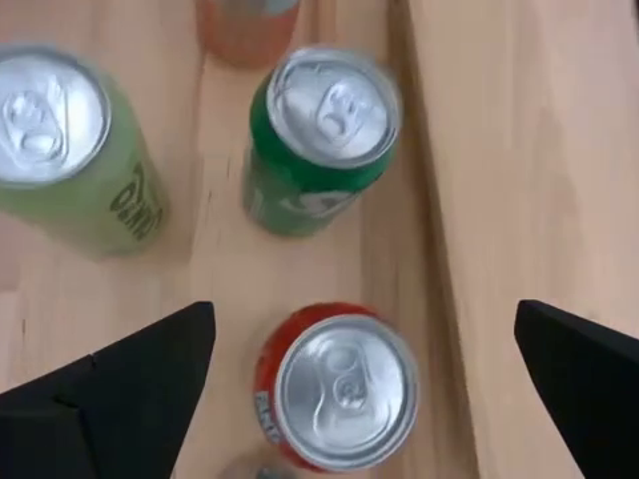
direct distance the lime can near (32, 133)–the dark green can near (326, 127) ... 0.104 m
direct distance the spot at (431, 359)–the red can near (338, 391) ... 0.157 m
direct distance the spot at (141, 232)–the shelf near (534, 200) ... 0.241 m
